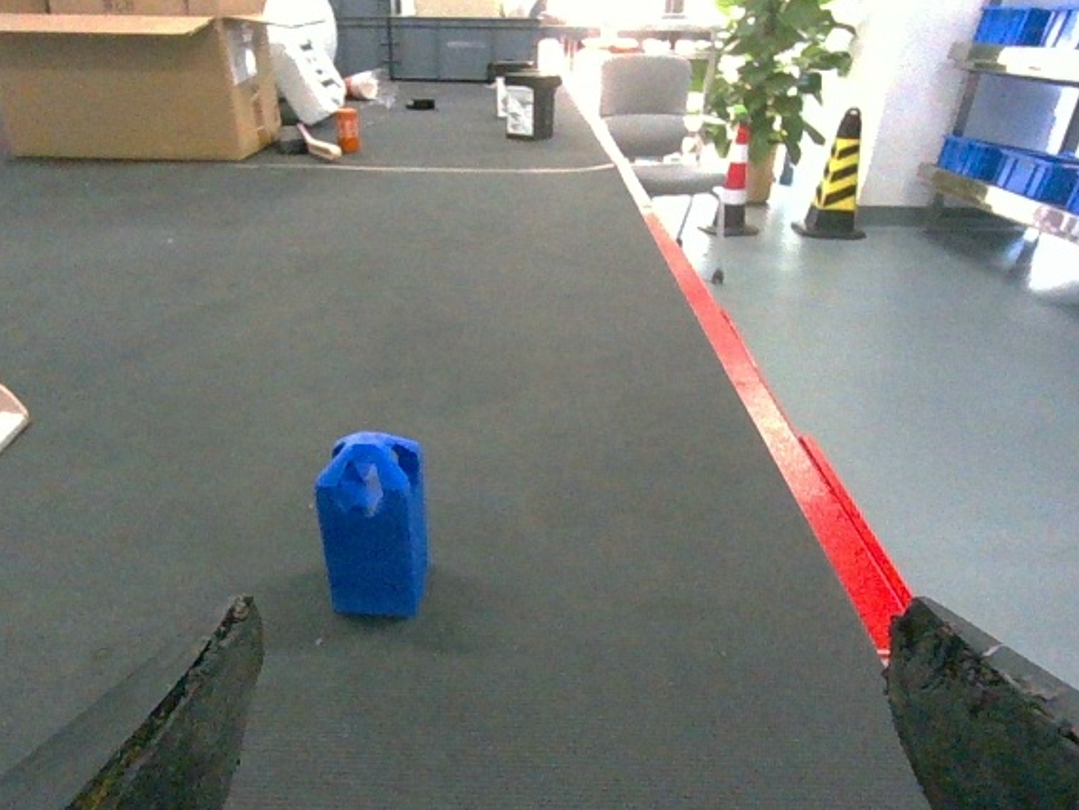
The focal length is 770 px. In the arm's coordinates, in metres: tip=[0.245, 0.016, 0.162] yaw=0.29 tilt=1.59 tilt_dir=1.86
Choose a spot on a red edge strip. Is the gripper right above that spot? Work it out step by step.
Red edge strip: at (874, 584)
Going straight down, the gripper lands: below the picture
Error right in the picture ≈ 0.197 m
Error up in the picture ≈ 0.259 m
Picture right, in the arm's axes = (cos(yaw), sin(yaw)) = (cos(0.29), sin(0.29)) = (0.958, 0.286)
Picture up, in the arm's axes = (-sin(yaw), cos(yaw)) = (-0.286, 0.958)
Move = error right · picture right + error up · picture up = 0.197 · (0.958, 0.286) + 0.259 · (-0.286, 0.958) = (0.115, 0.304) m
Goal = tip + move = (0.245, 0.016) + (0.115, 0.304) = (0.360, 0.320) m
Distance to move = √(0.115² + 0.304²) = 0.325 m
Lined up (within 0.02 m)? 0.325 ≥ 0.02, so no
